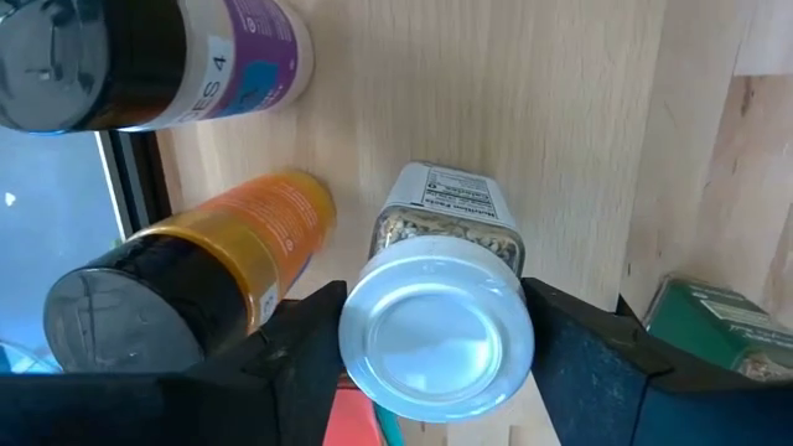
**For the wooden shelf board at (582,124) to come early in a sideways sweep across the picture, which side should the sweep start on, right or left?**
Right

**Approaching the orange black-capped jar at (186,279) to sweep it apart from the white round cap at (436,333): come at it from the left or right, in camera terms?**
Right

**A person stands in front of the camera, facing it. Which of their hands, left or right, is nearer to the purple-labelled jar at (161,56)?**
Right

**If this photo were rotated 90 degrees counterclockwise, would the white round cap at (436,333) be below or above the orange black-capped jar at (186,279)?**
Above

